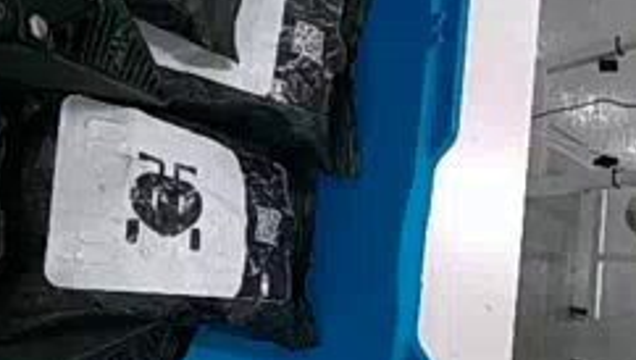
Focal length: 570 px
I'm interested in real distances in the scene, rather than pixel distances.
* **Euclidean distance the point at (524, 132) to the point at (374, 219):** 9.0 inches.
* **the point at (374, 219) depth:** 9.0 inches.
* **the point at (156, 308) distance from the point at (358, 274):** 3.3 inches.
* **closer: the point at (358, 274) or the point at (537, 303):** The point at (358, 274).
